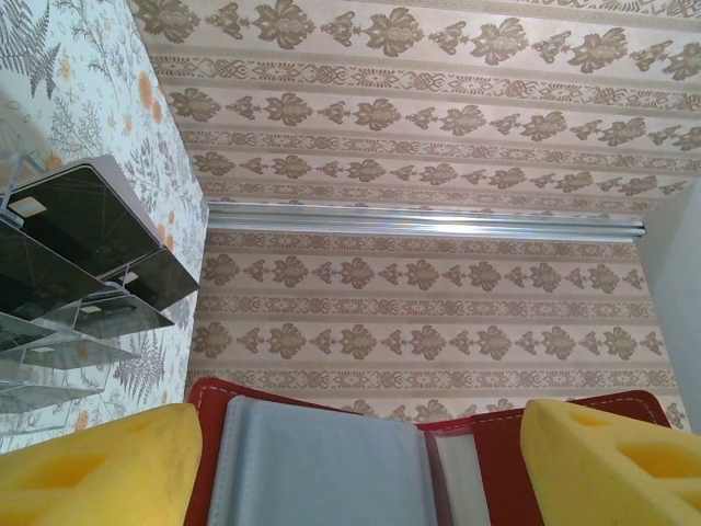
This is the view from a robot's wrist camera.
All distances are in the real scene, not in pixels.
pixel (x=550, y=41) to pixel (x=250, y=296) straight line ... 25.1 inches.
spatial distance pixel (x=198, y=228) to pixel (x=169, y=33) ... 13.0 inches.
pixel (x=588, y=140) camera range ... 28.2 inches.
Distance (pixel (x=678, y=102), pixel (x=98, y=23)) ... 30.4 inches.
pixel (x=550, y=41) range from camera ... 21.2 inches.
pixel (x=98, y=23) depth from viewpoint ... 15.1 inches.
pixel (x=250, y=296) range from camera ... 32.6 inches.
